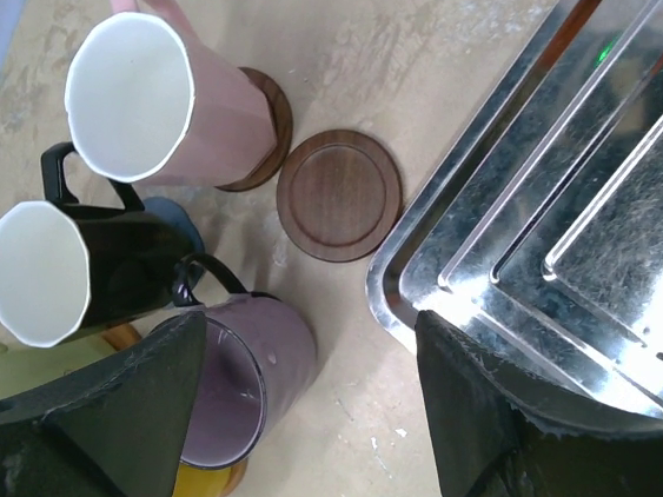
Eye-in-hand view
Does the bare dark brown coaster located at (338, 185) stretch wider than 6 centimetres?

yes

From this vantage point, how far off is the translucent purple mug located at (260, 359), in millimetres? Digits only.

248

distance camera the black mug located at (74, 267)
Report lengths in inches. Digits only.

11.5

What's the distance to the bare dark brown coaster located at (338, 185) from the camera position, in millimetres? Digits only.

311

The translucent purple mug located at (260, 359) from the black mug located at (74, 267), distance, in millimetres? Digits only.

143

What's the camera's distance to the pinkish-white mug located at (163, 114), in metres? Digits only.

0.290

